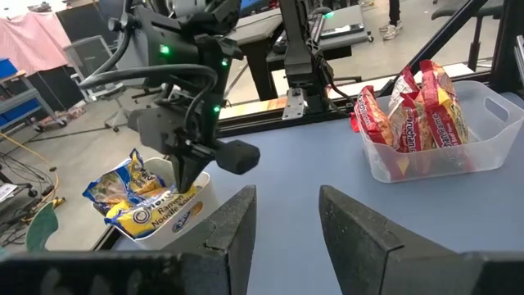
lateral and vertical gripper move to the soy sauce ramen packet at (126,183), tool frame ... Left 25.1 centimeters, down 15.7 centimeters
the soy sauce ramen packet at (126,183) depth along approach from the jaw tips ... 31.4 centimeters
